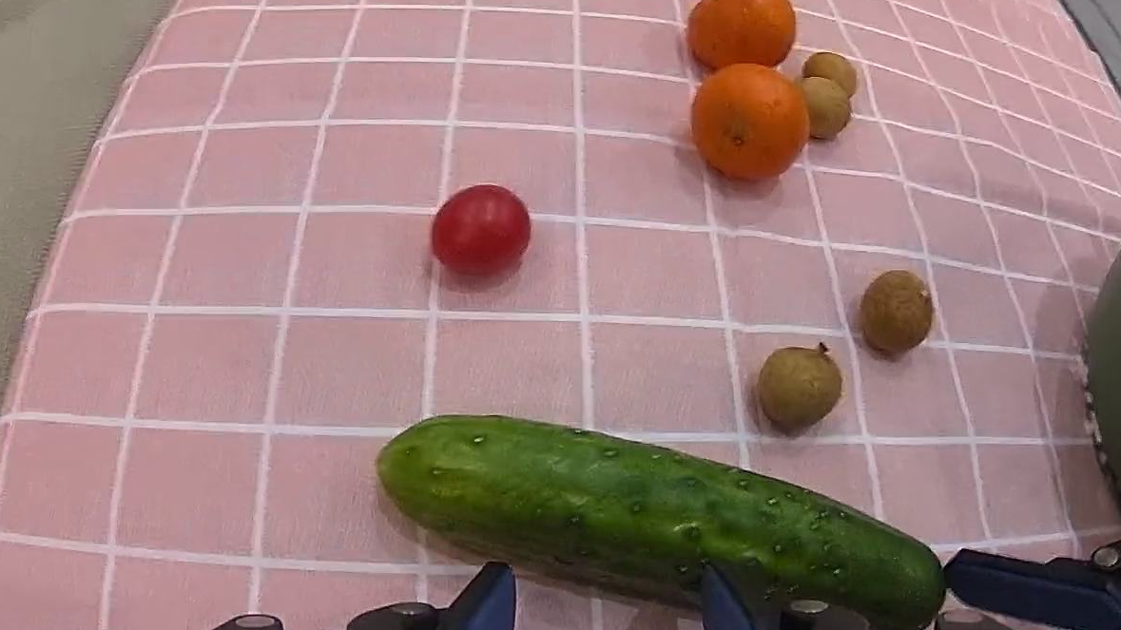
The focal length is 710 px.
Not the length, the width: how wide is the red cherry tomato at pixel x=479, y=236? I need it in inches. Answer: 1 in or so.
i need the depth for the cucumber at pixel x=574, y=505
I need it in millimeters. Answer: Maybe 163 mm.
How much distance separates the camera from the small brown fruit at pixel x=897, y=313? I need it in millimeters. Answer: I'd say 222 mm.
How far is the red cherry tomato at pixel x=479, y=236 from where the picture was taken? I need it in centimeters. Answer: It's roughly 20 cm from the lens.
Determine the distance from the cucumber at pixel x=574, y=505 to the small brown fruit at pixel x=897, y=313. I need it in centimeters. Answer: About 13 cm, straight-line.
